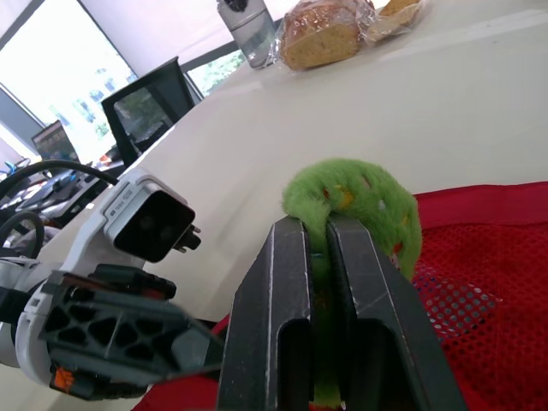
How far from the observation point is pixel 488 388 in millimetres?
123

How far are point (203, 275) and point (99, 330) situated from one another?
135 millimetres

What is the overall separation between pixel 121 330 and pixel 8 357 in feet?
0.334

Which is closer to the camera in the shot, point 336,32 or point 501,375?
point 501,375

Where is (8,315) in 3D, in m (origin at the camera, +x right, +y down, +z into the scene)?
(-0.139, 0.057, 0.171)

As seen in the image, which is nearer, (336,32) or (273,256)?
(273,256)

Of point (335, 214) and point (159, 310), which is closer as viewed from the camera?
point (335, 214)

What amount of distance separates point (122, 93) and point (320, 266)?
118.6 cm

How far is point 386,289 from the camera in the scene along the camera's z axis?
6.3 cm

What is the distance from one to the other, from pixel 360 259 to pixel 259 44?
62.2cm

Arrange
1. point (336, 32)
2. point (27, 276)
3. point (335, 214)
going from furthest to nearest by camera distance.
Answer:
point (336, 32) > point (27, 276) > point (335, 214)

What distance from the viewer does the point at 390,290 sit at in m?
0.063

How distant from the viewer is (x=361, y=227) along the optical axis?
0.267ft

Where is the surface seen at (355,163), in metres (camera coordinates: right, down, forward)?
(0.025, -0.013, 0.103)

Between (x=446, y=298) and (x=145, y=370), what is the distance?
13.2cm

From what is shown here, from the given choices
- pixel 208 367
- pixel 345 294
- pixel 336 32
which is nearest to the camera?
pixel 345 294

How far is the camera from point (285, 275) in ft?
0.214

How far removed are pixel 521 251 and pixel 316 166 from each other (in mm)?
114

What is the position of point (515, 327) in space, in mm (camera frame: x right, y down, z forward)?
(96, 49, 131)

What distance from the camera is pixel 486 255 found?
0.514 feet

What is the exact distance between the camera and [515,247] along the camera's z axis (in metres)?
0.152

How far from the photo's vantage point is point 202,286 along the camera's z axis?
0.264 metres

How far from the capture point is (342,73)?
42.5cm
